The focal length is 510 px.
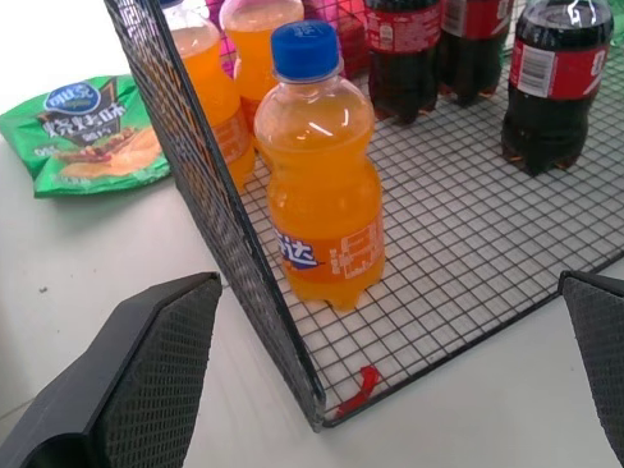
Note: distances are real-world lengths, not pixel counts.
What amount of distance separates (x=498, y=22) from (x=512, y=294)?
23.4 cm

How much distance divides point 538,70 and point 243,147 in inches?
8.52

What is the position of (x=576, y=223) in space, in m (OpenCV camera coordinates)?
(0.182, -0.007, 0.333)

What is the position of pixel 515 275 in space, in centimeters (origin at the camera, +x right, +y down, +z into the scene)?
(12.9, 2.6, 30.8)

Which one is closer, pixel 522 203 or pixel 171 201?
pixel 522 203

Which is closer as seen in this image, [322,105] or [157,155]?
[322,105]

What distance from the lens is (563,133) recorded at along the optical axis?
0.34 meters

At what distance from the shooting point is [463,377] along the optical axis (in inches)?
10.37

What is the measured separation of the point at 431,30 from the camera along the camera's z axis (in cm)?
38.7

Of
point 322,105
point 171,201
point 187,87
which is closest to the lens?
point 187,87

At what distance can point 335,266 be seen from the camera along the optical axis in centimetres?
27.3

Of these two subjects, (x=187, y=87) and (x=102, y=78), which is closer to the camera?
(x=187, y=87)

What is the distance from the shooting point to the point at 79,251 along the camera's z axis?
15.22 inches

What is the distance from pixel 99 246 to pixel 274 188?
195 millimetres

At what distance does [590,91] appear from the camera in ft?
1.05

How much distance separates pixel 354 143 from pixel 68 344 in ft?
0.74

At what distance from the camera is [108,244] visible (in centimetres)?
38.7

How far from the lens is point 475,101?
0.47 meters

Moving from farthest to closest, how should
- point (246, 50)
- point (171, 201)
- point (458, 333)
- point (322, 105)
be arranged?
point (171, 201) → point (246, 50) → point (458, 333) → point (322, 105)

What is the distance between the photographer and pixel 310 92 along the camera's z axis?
223 mm

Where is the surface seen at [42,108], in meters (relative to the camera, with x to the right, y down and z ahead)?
(-0.259, -0.122, 0.498)

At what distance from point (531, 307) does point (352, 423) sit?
125mm

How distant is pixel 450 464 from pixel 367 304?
107 mm
